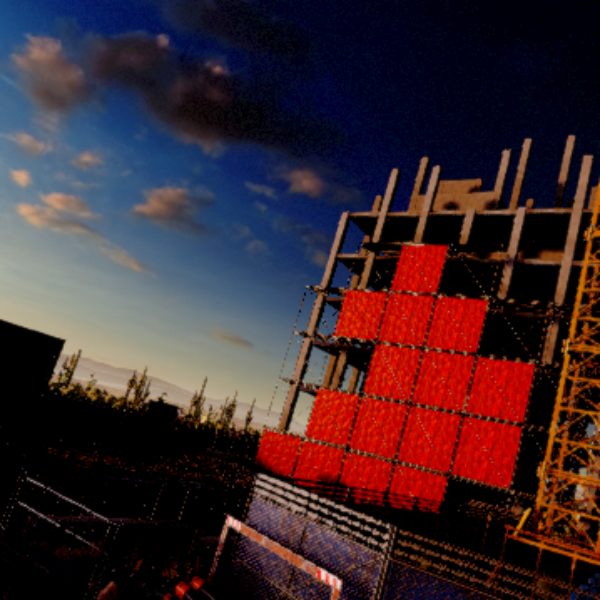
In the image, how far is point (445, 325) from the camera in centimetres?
3583

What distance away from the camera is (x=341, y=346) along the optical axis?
4242 cm

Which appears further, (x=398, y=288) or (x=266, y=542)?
(x=398, y=288)

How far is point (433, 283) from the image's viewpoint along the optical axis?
37.7 meters

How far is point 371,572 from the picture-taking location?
6954mm

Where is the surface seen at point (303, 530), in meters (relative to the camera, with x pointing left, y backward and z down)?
(-0.10, -8.38, 3.72)

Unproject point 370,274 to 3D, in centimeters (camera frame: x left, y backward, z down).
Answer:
(-613, -4430, -196)

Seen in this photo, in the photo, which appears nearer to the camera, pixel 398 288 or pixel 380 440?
pixel 380 440

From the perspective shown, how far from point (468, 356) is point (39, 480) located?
2444 centimetres

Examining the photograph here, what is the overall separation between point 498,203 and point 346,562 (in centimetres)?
4173

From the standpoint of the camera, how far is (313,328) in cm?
4559

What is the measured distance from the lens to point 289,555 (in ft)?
26.2

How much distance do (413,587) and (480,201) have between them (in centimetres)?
4303

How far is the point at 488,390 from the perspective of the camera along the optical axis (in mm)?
32107

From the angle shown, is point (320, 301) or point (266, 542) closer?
point (266, 542)

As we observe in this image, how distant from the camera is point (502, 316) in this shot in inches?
1405

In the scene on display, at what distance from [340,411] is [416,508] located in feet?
73.9

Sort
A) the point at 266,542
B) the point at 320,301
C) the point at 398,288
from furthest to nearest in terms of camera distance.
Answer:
1. the point at 320,301
2. the point at 398,288
3. the point at 266,542

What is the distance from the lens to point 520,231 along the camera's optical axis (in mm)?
37175

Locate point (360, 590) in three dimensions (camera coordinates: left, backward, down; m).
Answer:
(-0.85, -7.00, 4.03)

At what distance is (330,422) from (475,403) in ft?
36.6

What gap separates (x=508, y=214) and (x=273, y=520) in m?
35.2

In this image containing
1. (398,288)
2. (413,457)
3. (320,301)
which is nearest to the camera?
(413,457)
